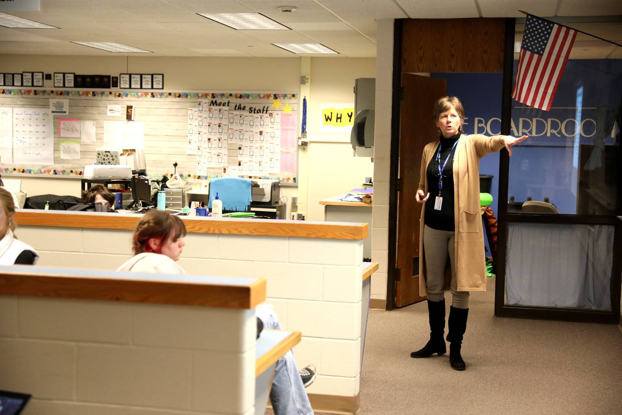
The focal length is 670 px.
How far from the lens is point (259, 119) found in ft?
30.1

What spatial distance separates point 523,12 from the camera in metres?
4.86

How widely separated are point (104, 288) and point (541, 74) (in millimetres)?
4345

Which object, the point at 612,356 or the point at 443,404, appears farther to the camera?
the point at 612,356

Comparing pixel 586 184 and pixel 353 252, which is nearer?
pixel 353 252

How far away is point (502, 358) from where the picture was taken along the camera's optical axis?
4.34 m

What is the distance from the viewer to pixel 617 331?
5113 millimetres

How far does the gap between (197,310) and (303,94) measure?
7.55 metres

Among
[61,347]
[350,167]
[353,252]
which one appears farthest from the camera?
[350,167]

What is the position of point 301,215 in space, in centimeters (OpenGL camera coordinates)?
(-13, -11, -916)

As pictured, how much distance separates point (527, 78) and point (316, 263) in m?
2.97

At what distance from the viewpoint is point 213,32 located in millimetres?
6949

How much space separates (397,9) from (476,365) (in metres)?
2.74

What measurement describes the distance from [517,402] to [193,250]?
1.89 meters

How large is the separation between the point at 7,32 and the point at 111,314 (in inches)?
269

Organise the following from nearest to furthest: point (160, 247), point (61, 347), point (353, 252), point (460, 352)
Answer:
point (61, 347) → point (160, 247) → point (353, 252) → point (460, 352)

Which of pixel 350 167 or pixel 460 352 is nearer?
pixel 460 352

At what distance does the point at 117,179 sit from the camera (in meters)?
8.20

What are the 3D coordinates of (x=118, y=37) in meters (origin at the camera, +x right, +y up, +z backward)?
(-2.15, 1.90, -7.45)

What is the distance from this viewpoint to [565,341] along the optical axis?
4.80 meters

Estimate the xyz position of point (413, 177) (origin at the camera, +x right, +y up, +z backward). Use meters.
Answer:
(0.90, 0.26, -5.85)

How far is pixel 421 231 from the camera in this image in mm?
4207

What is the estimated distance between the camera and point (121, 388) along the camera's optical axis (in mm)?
1712
